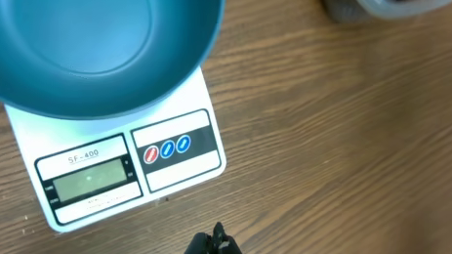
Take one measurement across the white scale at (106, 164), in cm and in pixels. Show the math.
Actual span ≈ 15.2 cm
Edges: (28, 171), (213, 110)
Span in the image = √((213 − 28)² + (171 − 110)²) = 195 px
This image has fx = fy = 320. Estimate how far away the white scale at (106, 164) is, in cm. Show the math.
Distance = focal length × actual span / span in the image = 320 × 15.2 / 195 = 24.9 cm
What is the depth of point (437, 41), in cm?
40.0
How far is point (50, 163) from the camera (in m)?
0.24
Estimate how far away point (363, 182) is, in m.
0.36
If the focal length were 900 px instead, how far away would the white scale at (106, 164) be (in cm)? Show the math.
Distance = focal length × actual span / span in the image = 900 × 15.2 / 195 = 70.2 cm
